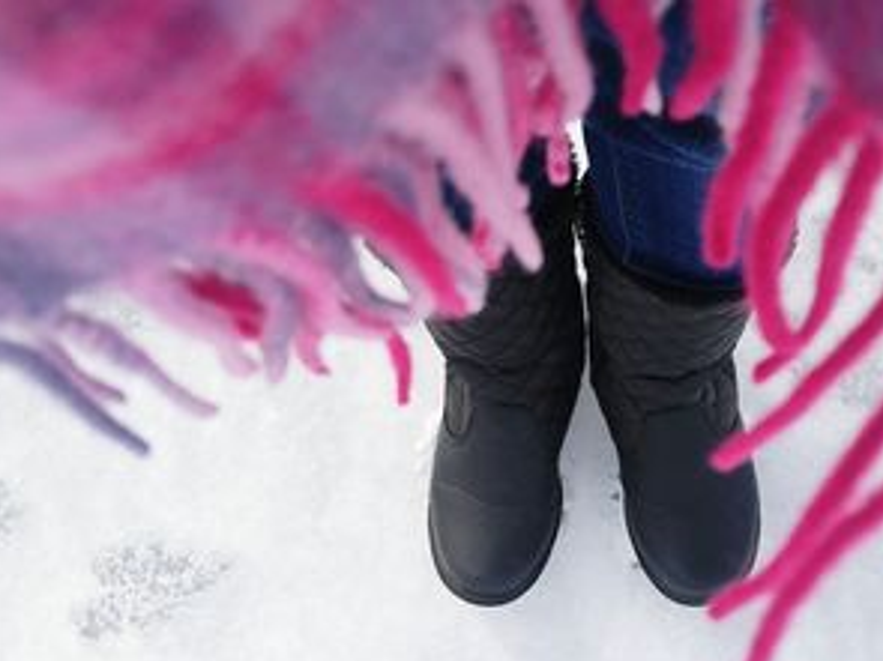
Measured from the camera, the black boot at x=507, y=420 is 1.029 meters away.
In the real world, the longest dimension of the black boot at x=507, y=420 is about 0.280 meters.
